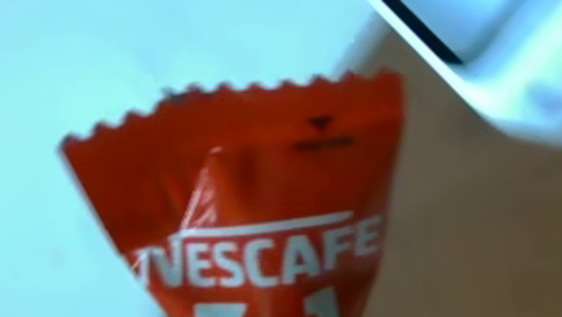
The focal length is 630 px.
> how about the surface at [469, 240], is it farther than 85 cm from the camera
No
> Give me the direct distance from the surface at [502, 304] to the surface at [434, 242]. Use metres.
0.059
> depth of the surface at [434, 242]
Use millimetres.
372
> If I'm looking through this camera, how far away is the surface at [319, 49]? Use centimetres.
42.8
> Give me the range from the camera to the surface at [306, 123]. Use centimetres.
6.9
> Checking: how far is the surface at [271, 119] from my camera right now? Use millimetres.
69
